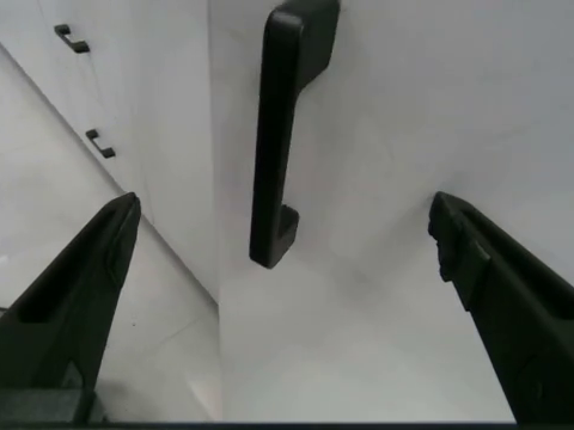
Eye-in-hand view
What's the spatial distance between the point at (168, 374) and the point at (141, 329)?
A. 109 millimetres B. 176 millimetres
A. 109 millimetres
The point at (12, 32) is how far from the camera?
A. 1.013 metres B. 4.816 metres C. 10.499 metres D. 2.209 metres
A. 1.013 metres
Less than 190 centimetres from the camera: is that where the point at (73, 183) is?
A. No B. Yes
B. Yes
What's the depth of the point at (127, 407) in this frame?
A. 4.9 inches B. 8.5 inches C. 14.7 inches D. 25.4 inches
D. 25.4 inches
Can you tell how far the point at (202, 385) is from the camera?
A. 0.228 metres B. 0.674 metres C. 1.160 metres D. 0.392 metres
B. 0.674 metres
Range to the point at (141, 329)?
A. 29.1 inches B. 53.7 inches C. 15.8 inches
A. 29.1 inches
